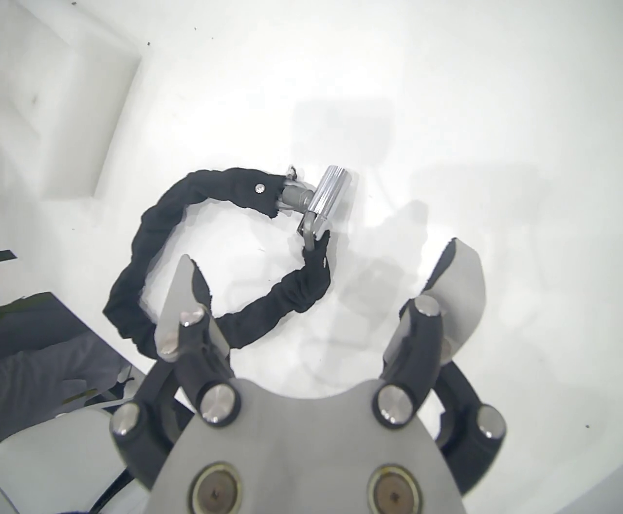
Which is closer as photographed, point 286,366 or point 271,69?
point 271,69

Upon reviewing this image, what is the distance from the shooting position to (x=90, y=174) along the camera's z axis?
22.3cm

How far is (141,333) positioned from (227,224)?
0.499 ft

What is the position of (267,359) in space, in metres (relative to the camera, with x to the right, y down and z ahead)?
(-0.041, 0.105, 0.218)

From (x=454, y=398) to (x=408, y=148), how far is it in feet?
0.448

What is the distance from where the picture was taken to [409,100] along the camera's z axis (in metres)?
0.142

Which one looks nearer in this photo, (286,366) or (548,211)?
(548,211)

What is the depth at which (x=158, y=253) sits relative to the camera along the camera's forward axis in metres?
0.230

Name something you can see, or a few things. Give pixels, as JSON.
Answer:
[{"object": "chain lock", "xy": [328, 196]}]

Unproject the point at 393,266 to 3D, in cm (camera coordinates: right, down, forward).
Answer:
(5.8, 1.3, 16.7)

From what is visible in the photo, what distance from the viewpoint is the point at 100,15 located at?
193 mm

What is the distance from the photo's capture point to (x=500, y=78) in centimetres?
12.6

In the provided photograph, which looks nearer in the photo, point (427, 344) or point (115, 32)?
point (427, 344)

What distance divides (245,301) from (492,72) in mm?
239

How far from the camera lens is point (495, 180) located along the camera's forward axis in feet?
0.452

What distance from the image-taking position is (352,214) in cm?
16.8

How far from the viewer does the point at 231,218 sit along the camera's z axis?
0.197 m

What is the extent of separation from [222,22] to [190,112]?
0.071 m
